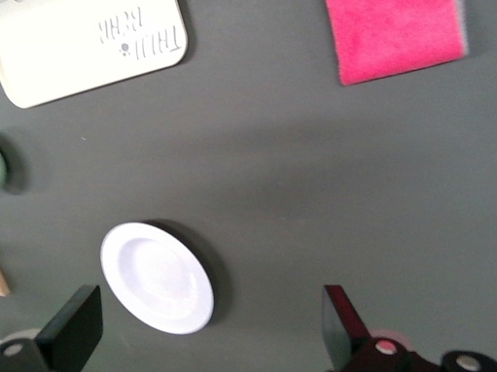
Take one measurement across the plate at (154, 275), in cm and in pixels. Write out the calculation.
True span: about 22.0 cm
Opposite edges: (110, 231), (203, 325)
Span in the image = sqrt((203 - 110)^2 + (325 - 231)^2) = 132 px
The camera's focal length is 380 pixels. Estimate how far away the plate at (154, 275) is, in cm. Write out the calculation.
Depth = focal length * true span / span in the image = 380 * 22.0 / 132 = 63.3 cm
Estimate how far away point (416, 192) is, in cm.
43.9
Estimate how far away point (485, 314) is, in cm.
45.7
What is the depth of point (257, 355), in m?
0.647
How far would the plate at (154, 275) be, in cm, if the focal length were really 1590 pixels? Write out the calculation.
Depth = focal length * true span / span in the image = 1590 * 22.0 / 132 = 265.0 cm
